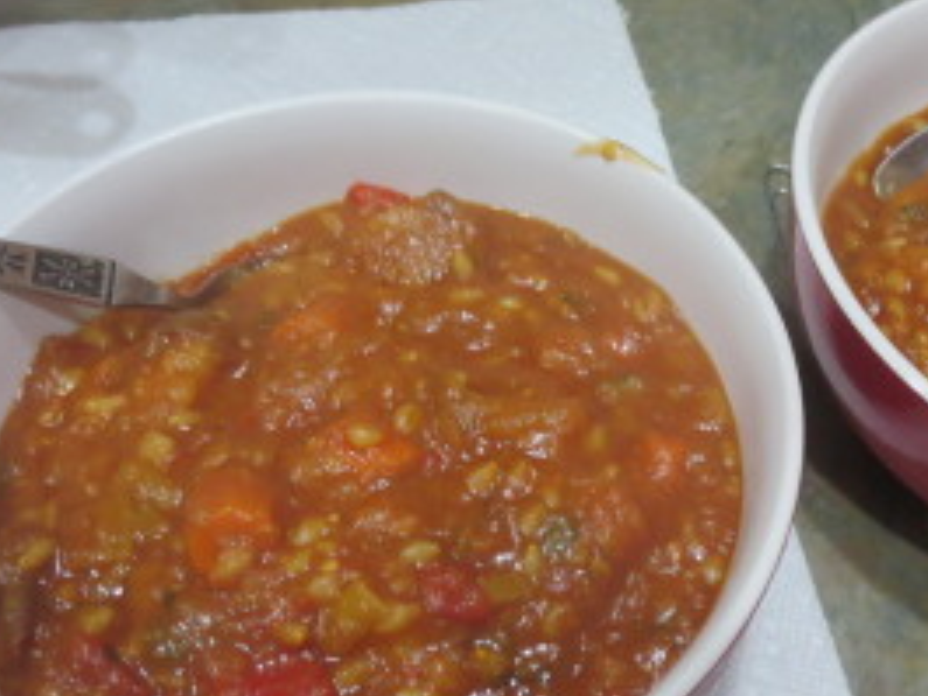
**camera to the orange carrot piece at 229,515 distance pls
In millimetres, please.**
about 310 millimetres

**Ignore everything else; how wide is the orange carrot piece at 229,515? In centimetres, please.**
about 1.7 centimetres

